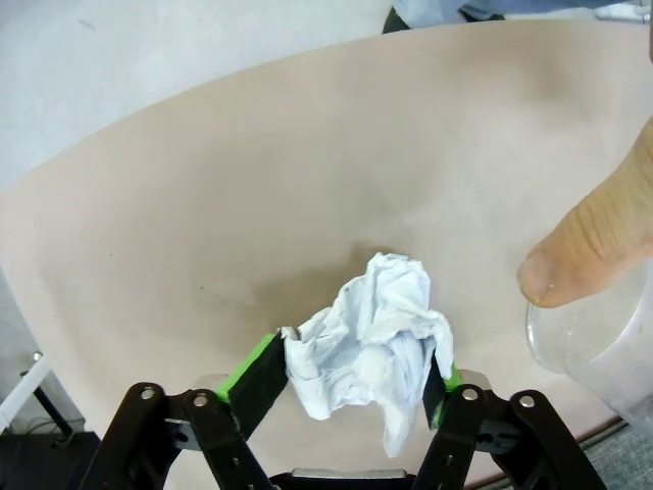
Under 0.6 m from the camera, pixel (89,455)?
no
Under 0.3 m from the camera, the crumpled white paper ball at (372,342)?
yes
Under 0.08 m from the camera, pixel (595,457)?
no
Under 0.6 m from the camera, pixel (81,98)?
no
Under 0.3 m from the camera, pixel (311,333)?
yes
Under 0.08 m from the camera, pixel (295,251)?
no
